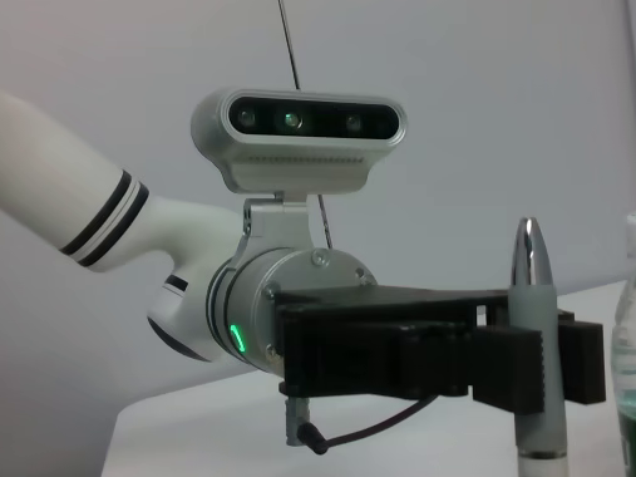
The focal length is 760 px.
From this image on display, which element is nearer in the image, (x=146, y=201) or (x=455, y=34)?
(x=146, y=201)

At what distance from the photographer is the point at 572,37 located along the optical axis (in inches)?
30.99

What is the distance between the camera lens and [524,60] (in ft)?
2.579

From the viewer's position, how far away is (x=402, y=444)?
0.560m

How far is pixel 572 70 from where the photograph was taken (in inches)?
31.24

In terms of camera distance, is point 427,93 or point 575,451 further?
point 427,93

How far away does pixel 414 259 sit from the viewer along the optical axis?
2.666 ft

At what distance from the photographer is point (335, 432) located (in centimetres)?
60.2

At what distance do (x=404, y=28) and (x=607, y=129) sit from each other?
0.810 feet

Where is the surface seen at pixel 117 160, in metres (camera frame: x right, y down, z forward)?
(-0.192, -0.075, 0.744)

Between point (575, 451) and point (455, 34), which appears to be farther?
point (455, 34)

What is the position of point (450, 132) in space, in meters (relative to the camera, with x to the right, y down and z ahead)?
(0.139, -0.111, 0.791)

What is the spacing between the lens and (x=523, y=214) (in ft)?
2.678

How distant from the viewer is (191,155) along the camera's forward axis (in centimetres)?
75.5

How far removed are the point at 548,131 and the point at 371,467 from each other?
1.434 ft

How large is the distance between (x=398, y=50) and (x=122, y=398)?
1.466 feet

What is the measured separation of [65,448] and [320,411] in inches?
11.38

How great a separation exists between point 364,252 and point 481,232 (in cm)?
12.9

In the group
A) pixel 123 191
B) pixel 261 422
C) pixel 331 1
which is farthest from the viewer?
pixel 331 1

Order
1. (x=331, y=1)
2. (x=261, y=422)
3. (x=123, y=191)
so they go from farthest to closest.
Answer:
(x=331, y=1)
(x=261, y=422)
(x=123, y=191)

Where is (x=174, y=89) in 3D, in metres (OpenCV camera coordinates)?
(-0.137, -0.143, 0.743)

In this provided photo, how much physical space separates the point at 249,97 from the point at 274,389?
1.499 ft

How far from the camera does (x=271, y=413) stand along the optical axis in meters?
0.665
